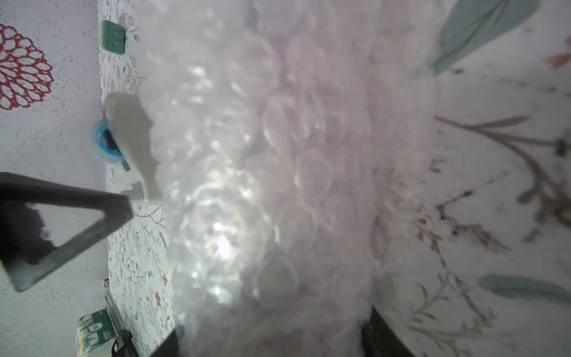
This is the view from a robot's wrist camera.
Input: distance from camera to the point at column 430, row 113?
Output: About 7.3 centimeters.
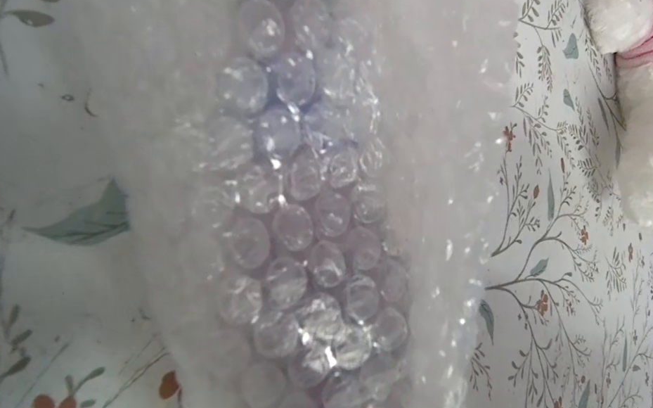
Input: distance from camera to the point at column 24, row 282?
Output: About 11.1 centimeters.
